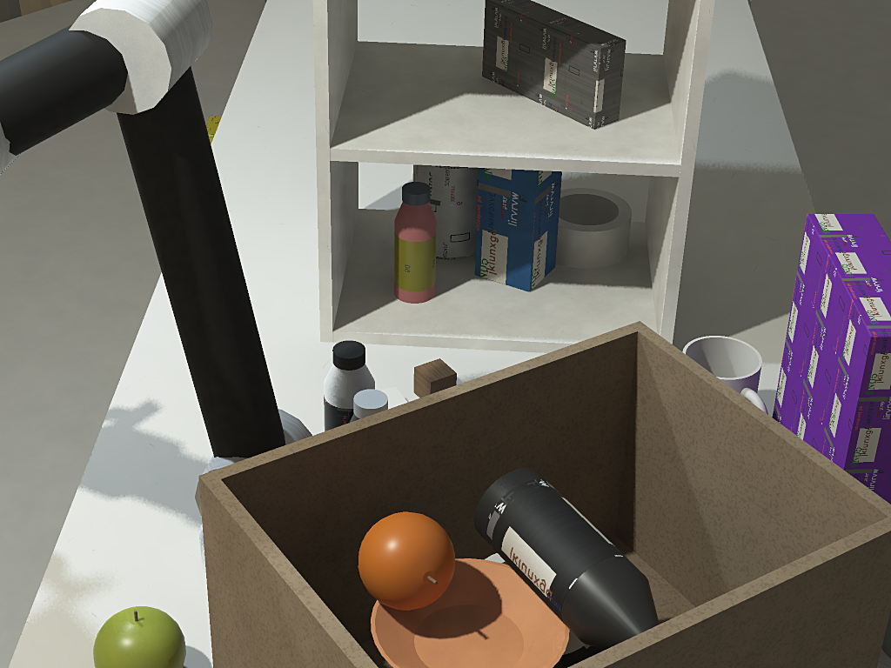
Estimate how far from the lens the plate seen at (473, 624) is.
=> 1.14 m
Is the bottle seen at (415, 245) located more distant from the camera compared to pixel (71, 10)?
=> No
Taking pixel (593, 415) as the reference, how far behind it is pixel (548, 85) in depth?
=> 0.31 m
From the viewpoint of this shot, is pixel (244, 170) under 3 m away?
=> Yes
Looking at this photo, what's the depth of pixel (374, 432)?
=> 1.17 m
